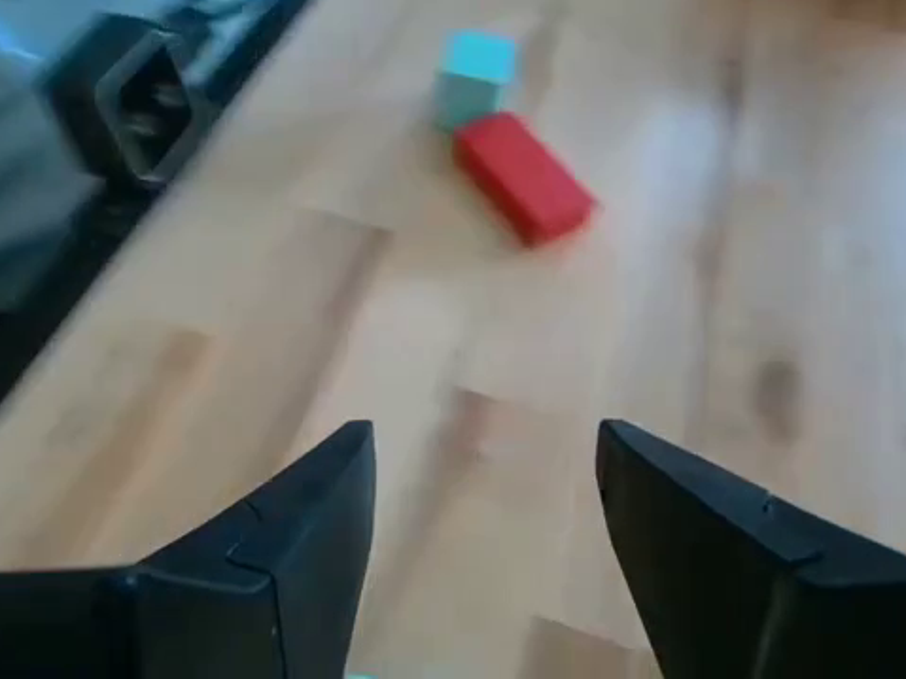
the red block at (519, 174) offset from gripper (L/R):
right by 0.023 meters
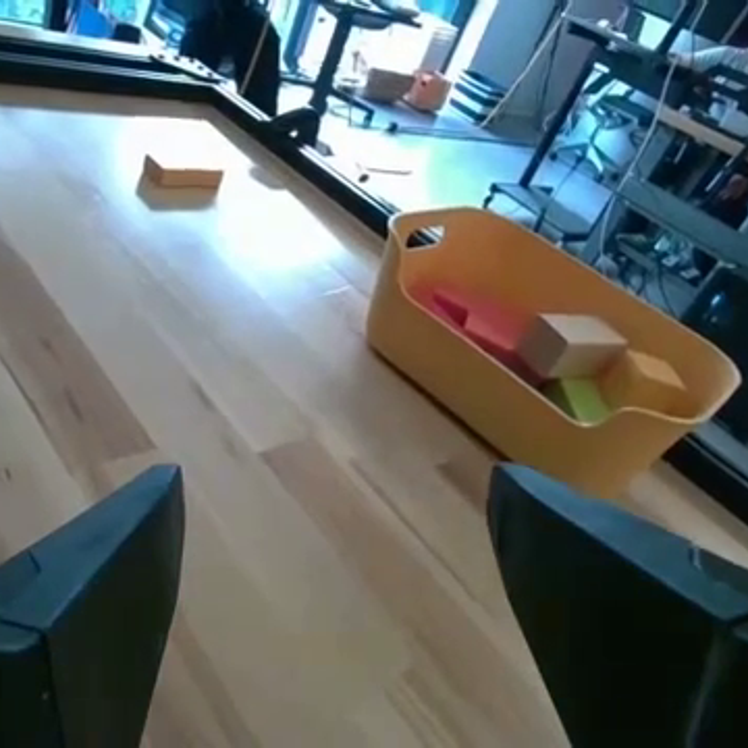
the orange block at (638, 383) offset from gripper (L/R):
right by 0.199 meters
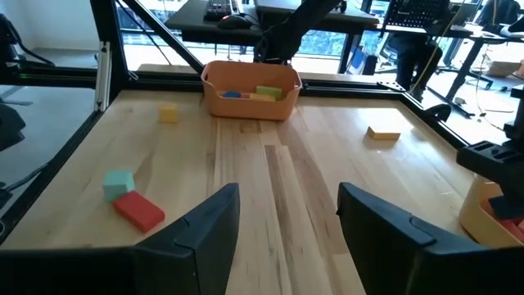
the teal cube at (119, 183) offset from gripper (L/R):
left by 0.202 meters
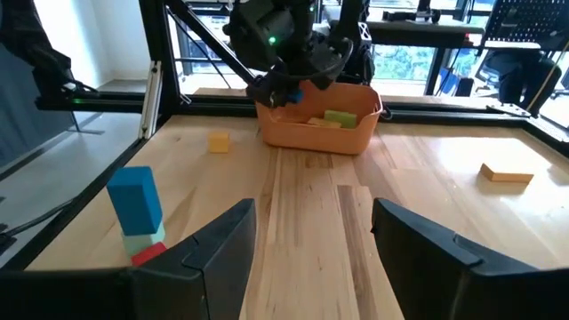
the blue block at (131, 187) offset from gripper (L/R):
left by 0.148 meters
